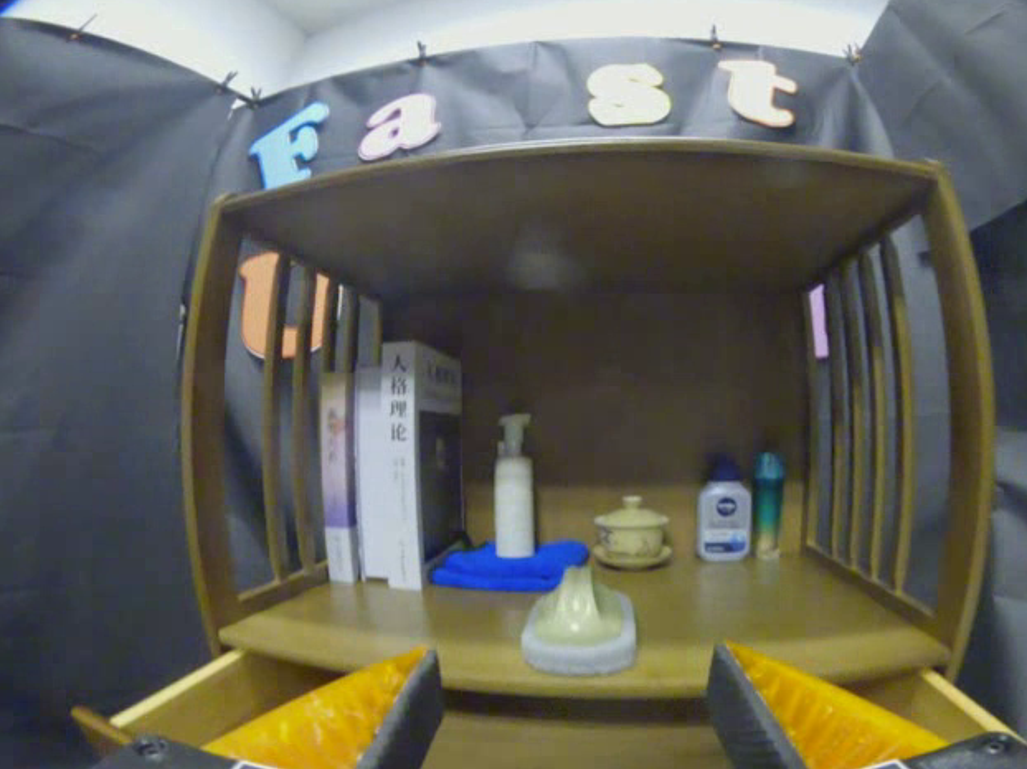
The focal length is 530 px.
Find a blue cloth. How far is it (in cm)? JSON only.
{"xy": [507, 566], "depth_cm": 49.7}
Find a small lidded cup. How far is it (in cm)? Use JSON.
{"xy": [634, 533], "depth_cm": 54.0}
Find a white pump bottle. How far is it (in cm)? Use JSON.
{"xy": [514, 484], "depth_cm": 58.7}
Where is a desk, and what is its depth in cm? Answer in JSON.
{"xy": [799, 621], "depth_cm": 36.3}
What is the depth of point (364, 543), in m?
0.490
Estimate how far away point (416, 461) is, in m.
0.488
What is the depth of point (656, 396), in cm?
61.5
